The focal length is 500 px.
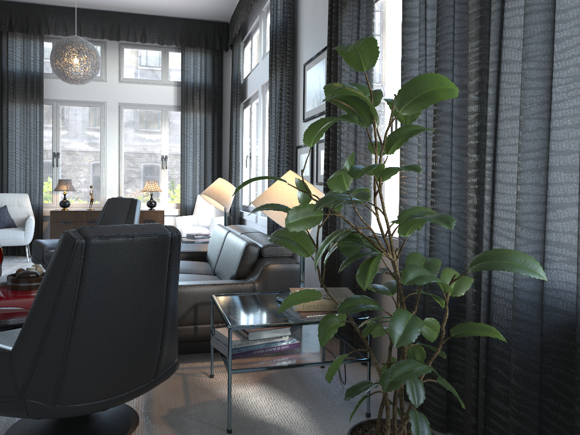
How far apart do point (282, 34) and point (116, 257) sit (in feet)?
10.8

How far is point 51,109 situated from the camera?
6.76m

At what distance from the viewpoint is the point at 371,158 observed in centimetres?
261

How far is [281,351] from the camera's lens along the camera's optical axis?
2143 millimetres

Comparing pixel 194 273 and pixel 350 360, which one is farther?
pixel 194 273

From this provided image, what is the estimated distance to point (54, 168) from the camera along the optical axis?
6763 mm

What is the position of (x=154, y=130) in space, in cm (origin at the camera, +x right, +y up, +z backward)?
(-192, 95, -712)

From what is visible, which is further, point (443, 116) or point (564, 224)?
point (443, 116)

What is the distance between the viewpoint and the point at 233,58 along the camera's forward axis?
22.9 feet

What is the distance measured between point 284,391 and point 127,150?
17.9 ft

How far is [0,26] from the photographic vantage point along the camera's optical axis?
6.40m

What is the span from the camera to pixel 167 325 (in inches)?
68.0

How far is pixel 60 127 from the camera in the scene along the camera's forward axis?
22.2 ft

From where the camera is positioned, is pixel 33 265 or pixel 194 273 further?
pixel 194 273

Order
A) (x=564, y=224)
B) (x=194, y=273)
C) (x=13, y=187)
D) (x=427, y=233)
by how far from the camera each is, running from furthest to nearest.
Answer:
(x=13, y=187) > (x=194, y=273) > (x=427, y=233) > (x=564, y=224)

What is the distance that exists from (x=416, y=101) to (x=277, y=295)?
1.31 metres

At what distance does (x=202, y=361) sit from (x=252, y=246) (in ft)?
2.21

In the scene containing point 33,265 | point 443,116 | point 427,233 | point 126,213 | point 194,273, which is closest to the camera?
point 443,116

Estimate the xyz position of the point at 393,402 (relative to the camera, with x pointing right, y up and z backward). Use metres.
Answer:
(0.30, -0.59, -1.44)

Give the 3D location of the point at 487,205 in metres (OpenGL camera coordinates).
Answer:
(0.64, -0.03, -1.62)

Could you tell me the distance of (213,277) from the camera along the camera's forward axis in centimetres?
329

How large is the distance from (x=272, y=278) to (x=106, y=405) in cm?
115

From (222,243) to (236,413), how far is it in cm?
161
